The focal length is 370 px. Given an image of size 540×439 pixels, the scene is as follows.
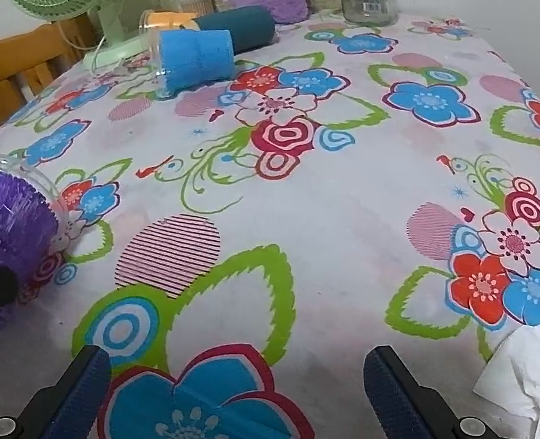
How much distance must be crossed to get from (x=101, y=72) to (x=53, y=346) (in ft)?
1.650

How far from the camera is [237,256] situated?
18.2cm

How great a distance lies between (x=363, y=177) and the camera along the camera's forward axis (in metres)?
0.212

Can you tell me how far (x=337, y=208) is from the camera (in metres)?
0.196

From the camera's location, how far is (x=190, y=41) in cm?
32.3

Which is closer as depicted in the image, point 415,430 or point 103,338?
point 415,430

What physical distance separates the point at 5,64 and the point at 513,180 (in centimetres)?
102.8

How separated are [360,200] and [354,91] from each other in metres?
0.146

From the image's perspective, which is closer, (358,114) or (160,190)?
(160,190)

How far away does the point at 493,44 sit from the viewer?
1.789 feet

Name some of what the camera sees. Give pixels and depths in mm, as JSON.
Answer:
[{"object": "dark teal cylinder", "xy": [240, 25], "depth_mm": 405}]

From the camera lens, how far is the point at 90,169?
277mm

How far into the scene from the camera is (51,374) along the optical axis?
141mm

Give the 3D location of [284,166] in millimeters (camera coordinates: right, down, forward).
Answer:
(9, -34, 231)

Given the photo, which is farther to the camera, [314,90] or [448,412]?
[314,90]

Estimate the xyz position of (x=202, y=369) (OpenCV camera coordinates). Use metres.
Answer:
(-0.027, 0.060, 0.138)

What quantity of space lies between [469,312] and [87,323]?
179mm

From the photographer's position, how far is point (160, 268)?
0.183 metres
